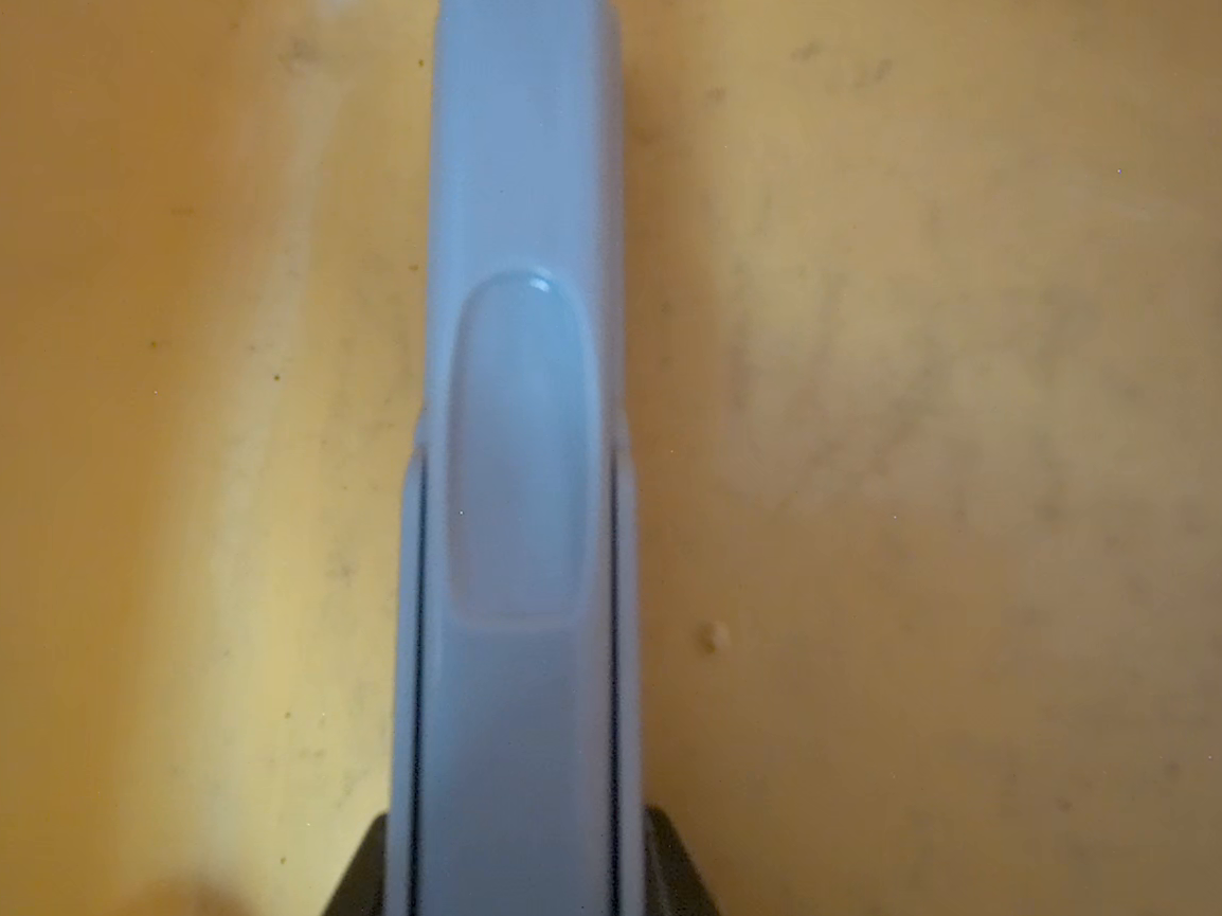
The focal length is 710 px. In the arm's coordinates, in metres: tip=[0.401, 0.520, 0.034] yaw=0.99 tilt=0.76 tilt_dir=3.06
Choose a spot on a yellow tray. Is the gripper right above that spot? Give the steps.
Yellow tray: pixel (1100, 160)
Spot straight below the gripper: (539, 855)
Error right in the image ~ 0.073 m
Error up in the image ~ 0.084 m
Image right, in the arm's axes = (cos(yaw), sin(yaw)) = (cos(0.99), sin(0.99)) = (0.549, 0.836)
Image up, in the arm's axes = (-sin(yaw), cos(yaw)) = (-0.836, 0.549)
Move = error right * image right + error up * image up = 0.073 * (0.549, 0.836) + 0.084 * (-0.836, 0.549) = (-0.030, 0.107) m
Goal = tip + move = (0.401, 0.520) + (-0.030, 0.107) = (0.371, 0.627) m
Distance to move = sqrt((-0.030)**2 + 0.107**2) = 0.111 m
Lined up (within 0.02 m)? 0.111 >= 0.02, so no
